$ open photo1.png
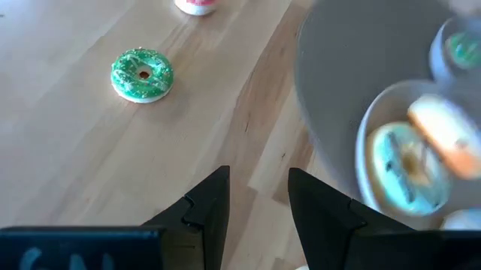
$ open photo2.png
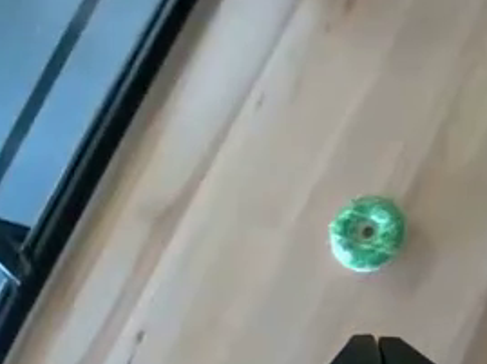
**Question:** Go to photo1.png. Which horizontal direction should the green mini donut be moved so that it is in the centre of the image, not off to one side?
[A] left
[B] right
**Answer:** B

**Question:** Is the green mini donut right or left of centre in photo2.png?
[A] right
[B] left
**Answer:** A

